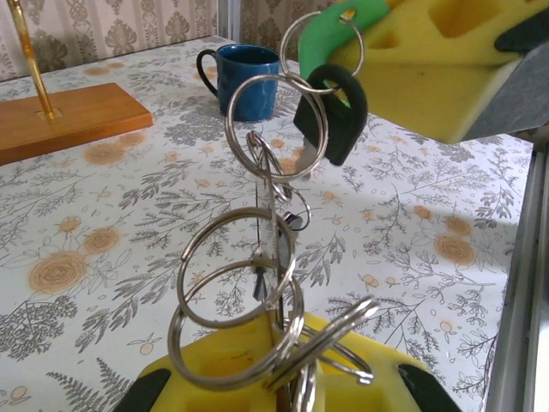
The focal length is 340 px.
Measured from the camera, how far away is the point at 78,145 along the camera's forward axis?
399mm

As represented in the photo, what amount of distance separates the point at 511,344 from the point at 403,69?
0.287m

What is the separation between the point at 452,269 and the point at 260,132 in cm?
29.4

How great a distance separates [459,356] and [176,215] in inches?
10.63

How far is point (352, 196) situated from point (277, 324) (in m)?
0.315

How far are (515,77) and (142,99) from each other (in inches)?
20.84

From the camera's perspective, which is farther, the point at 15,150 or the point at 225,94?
the point at 225,94

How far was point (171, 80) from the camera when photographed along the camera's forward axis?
57.4 cm

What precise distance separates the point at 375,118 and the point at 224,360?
534 mm

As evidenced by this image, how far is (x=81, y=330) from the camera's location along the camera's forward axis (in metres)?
0.232

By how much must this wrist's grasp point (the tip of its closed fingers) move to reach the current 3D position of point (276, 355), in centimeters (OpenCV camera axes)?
(-0.2, -0.4, -2.6)

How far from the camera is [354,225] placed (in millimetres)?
346

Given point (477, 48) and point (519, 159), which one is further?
point (519, 159)

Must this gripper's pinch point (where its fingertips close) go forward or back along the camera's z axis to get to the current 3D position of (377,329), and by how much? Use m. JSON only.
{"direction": "forward", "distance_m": 0.164}

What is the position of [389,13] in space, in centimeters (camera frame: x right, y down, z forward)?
(2.5, -4.3, 7.4)

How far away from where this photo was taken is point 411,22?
2.78 inches

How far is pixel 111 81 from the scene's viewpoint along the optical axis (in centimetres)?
54.8

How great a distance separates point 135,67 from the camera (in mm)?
603

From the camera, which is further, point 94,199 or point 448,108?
point 94,199

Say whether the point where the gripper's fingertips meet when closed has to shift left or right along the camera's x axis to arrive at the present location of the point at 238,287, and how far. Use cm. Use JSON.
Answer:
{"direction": "left", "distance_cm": 3.3}

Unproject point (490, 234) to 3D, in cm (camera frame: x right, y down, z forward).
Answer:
(23.0, 3.0, 35.8)

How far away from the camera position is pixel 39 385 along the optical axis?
8.02 inches

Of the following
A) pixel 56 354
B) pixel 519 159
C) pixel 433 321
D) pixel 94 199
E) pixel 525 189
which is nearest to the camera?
pixel 56 354

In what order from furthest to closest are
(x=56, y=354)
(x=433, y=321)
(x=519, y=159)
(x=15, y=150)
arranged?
(x=519, y=159) > (x=15, y=150) > (x=433, y=321) > (x=56, y=354)

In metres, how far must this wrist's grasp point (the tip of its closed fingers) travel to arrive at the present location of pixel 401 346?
0.194

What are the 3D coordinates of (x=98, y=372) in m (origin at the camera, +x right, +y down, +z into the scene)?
(-0.115, 0.106, 0.213)
